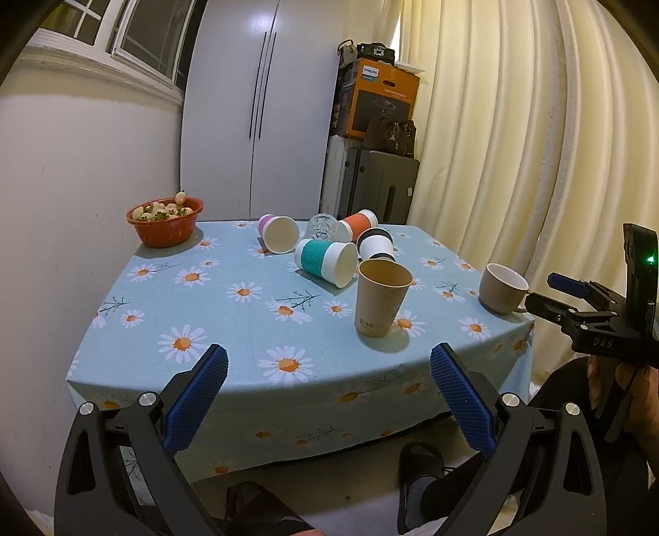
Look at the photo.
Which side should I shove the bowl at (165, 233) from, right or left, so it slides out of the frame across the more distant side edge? left
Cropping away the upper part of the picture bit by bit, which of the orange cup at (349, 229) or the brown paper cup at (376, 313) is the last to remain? the brown paper cup
